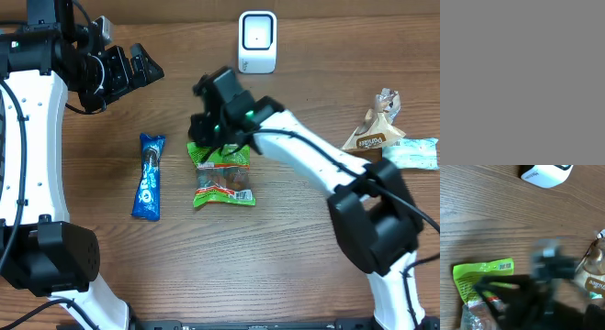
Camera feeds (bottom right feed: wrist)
Does the camera see the brown snack packet at (604, 272) from a shorter distance than the white barcode scanner at (552, 167)? (Y/N)
N
i need the depth for the spot at pixel (502, 224)
Tell me briefly.
About 38.3 centimetres.
How far is the spot at pixel (490, 204) from me, looking through this camera? Tell me briefly.
Depth: 35.9 centimetres.
Tell me the distance between the camera and the spot at pixel (449, 249). Tell me briefly.
The camera is 31.3 centimetres from the spot at pixel (449, 249).
What is the true 3D distance from the spot at pixel (511, 289) to the spot at pixel (449, 249)? Tell me briefly.
Roughly 14.5 centimetres.
How far into the scene is the spot at pixel (530, 303), counting from the camera? Tell me briefly.
Roughly 22.2 centimetres.
